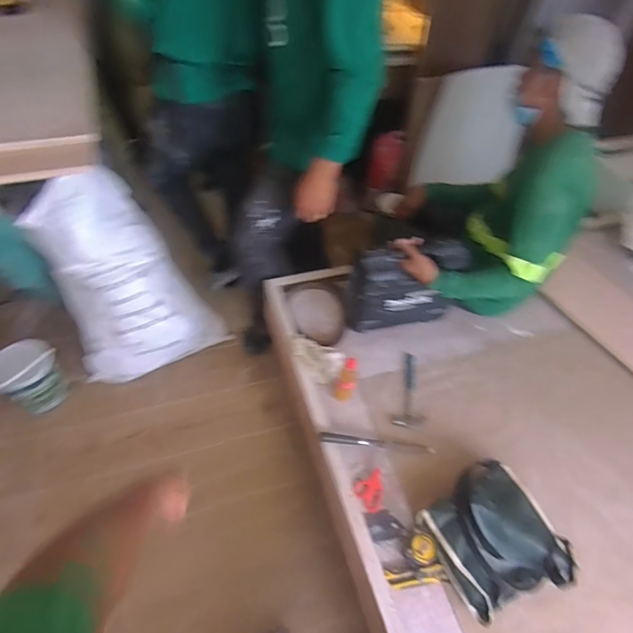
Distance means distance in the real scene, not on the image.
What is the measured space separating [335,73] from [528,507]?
1.047 metres

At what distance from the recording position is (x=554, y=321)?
4.575 ft

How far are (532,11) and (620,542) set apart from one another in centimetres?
216.8

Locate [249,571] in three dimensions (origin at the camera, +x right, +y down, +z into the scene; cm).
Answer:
(-19.8, 75.0, 122.9)

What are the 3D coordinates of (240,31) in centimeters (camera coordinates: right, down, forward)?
(-20.6, -77.3, 113.0)

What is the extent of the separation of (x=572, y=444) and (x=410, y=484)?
0.462 meters

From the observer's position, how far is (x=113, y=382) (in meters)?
1.488

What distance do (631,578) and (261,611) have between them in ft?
3.064

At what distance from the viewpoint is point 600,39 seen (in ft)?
3.158

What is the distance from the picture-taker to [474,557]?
2.986ft

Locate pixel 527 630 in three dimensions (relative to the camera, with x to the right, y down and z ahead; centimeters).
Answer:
(45.6, 67.8, 90.1)

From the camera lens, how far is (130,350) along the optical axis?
144.9cm

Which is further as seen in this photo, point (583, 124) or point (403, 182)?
point (403, 182)

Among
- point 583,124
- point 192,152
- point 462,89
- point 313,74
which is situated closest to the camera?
point 313,74

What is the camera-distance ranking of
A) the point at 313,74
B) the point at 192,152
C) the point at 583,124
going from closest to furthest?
1. the point at 313,74
2. the point at 583,124
3. the point at 192,152

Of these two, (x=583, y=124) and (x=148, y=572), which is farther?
(x=148, y=572)

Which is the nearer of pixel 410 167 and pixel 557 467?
pixel 557 467

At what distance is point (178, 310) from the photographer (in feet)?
4.747

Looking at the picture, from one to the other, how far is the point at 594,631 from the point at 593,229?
1.403 m

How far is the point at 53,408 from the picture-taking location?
1437mm

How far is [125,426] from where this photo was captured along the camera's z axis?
58.38 inches

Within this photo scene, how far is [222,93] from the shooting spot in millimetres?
1242

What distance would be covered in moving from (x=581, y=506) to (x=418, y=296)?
69.0 centimetres
